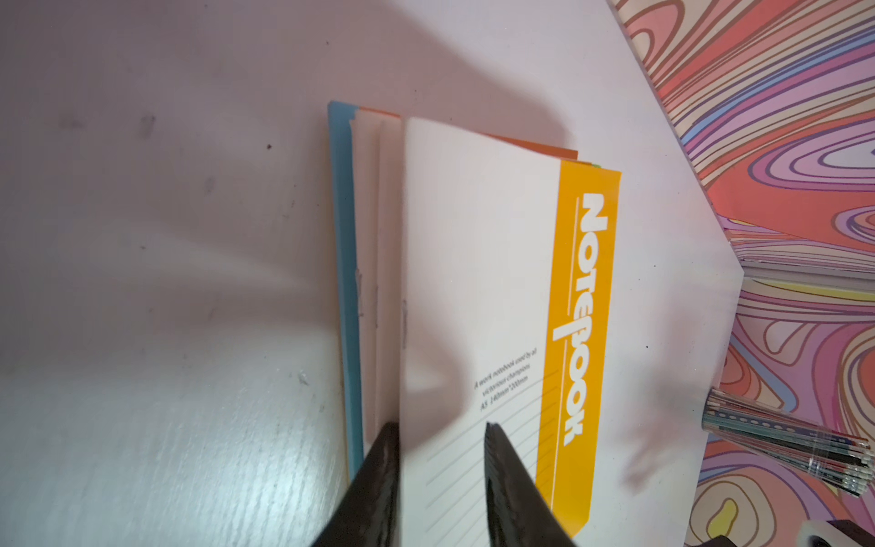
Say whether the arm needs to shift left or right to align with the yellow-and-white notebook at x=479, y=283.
Right

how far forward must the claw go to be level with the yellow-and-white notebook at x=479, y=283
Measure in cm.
2.9 cm

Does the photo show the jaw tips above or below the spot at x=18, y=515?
Above

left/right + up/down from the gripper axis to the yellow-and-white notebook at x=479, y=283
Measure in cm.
Right 1.3 cm; up 3.7 cm

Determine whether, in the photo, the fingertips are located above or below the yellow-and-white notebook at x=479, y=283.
Below

